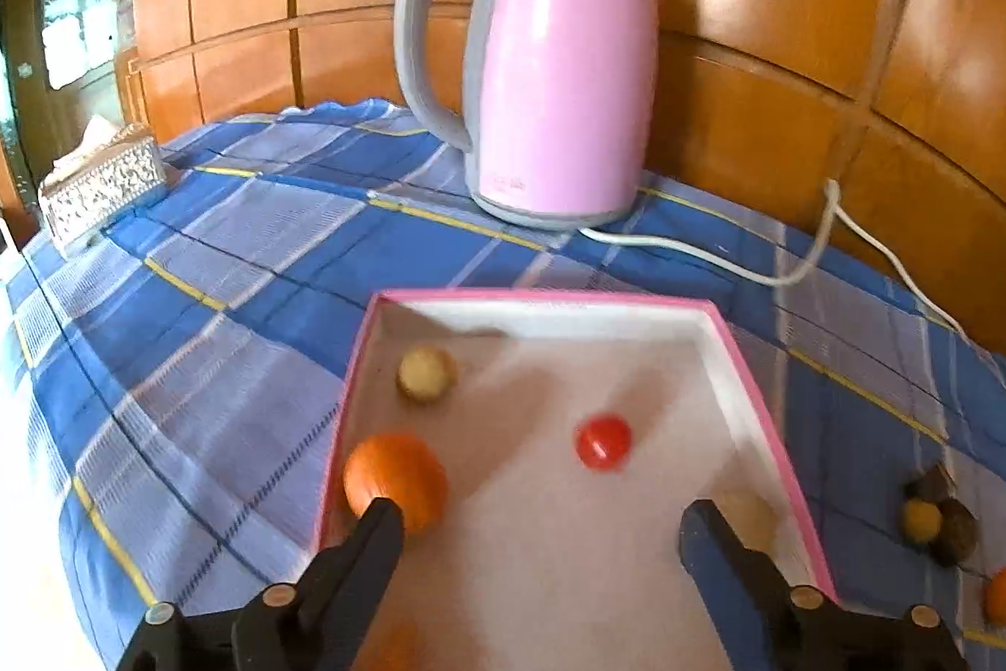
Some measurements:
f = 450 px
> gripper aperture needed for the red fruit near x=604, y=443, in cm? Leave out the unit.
2.5
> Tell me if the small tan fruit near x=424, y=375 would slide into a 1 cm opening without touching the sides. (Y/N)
N
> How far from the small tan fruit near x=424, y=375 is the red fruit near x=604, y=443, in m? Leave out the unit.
0.085
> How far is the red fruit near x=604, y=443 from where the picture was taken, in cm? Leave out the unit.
18.5
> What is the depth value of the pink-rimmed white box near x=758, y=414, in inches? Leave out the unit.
7.7
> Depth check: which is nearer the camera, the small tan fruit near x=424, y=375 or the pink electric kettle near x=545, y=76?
small tan fruit
